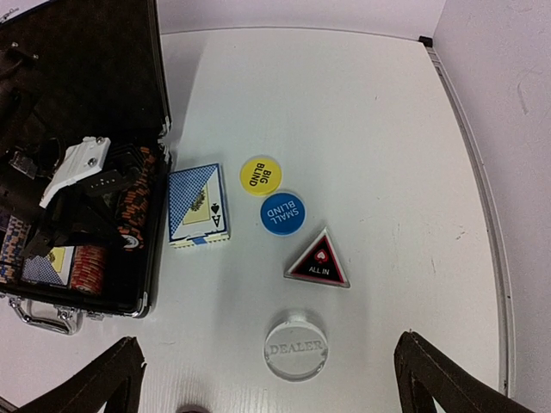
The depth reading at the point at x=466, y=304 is 27.7 cm.
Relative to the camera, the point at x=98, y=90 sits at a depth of 31.8 cm.
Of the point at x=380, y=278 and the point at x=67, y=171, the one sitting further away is the point at x=380, y=278.
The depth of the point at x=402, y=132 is 38.4 cm.
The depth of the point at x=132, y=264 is 30.0 cm.
